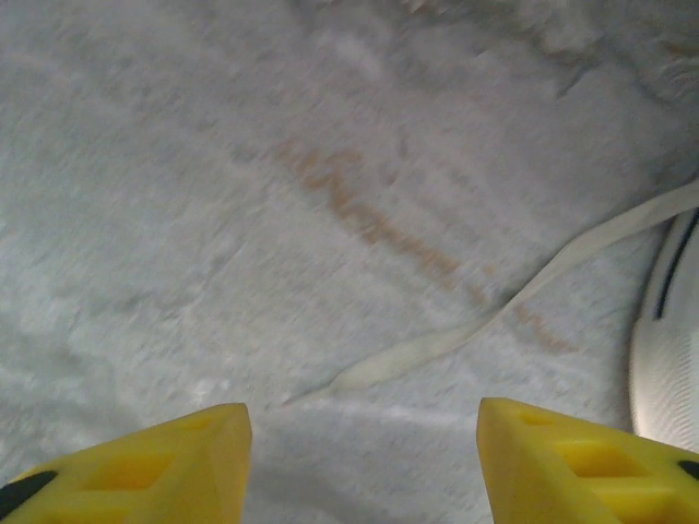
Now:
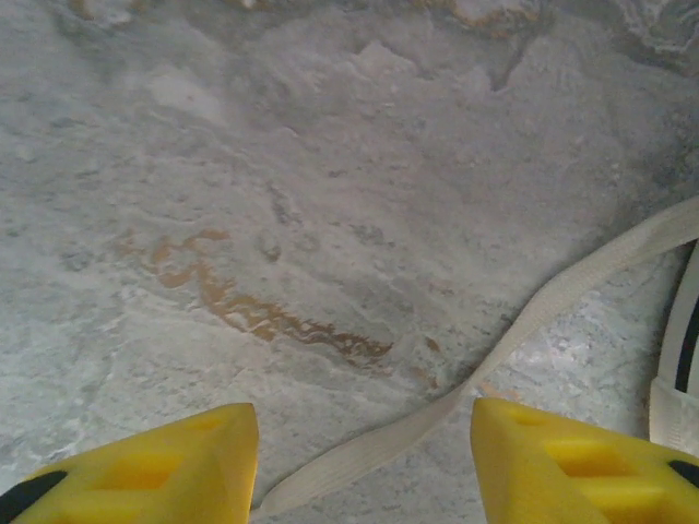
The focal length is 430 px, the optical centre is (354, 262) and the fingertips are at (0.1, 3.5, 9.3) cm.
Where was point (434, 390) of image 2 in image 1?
[482, 307]
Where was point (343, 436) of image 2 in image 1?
[409, 333]
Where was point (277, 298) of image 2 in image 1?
[385, 212]
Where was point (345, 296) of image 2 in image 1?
[434, 220]
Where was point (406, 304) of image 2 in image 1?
[475, 235]
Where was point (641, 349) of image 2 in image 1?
[630, 300]
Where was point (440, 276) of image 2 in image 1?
[502, 218]
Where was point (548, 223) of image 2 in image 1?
[580, 194]
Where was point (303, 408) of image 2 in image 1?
[383, 304]
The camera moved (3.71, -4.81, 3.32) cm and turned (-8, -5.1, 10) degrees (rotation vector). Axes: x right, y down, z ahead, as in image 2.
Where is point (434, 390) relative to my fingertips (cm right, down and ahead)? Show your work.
Same point in image 1: (482, 307)
Lens distortion: small
With the camera's turn undone = (482, 307) rotated by (8, 5.1, -10) degrees = (525, 221)
Disparity in y = 221 - 390 = -169 px
Pixels from centre = 221 - 262 = -41 px
Depth = (focal length × move down - pixels from centre × move ahead) / disparity = (430 × (-4.81) - (-41) × 3.32) / (-169) = (-2068.3 - (-136.12)) / (-169) = -1932.18 / (-169) = 11.4 cm
Right of the camera = (x - centre x) × depth / focal length = (434 - 354) × 11.4 / 430 = 2.1 cm
Down from the camera = (y - centre y) × depth / focal length = (390 - 262) × 11.4 / 430 = 3.4 cm
From the fingertips = (right, down, depth) - fingertips = (2.1, 3.4, 11.4) - (0.1, 3.5, 9.3) = (2.0, -0.1, 2.1) cm
Would the fingertips close on that exact spot? no
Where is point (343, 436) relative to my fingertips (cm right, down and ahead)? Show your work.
Same point in image 1: (409, 333)
Lens distortion: small
With the camera's turn undone = (409, 333) rotated by (8, 5.1, -10) degrees = (454, 259)
Disparity in y = 259 - 436 = -177 px
Pixels from centre = 259 - 262 = -3 px
Depth = (focal length × move down - pixels from centre × move ahead) / disparity = (430 × (-4.81) - (-3) × 3.32) / (-177) = (-2068.3 - (-9.96)) / (-177) = -2058.34 / (-177) = 11.6 cm
Right of the camera = (x - centre x) × depth / focal length = (343 - 354) × 11.6 / 430 = -0.3 cm
Down from the camera = (y - centre y) × depth / focal length = (436 - 262) × 11.6 / 430 = 4.7 cm
From the fingertips = (right, down, depth) - fingertips = (-0.3, 4.7, 11.6) - (0.1, 3.5, 9.3) = (-0.4, 1.2, 2.3) cm
Would the fingertips close on that exact spot? no
